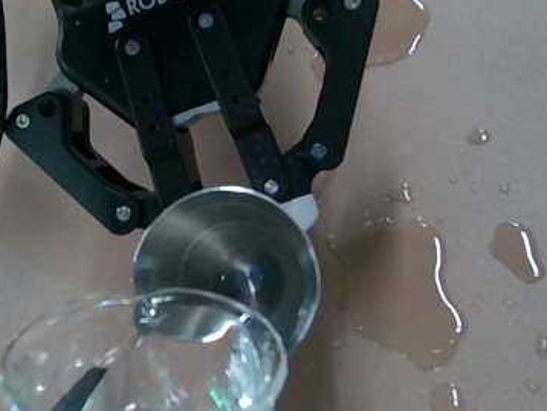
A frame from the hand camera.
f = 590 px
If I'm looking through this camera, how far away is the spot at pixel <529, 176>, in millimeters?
261mm
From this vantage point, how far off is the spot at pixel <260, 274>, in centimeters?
16cm
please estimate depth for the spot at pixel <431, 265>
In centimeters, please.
26cm
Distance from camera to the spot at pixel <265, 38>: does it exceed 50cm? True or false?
false
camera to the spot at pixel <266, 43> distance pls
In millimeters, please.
188mm
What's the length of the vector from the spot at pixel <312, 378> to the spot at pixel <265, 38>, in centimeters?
15cm
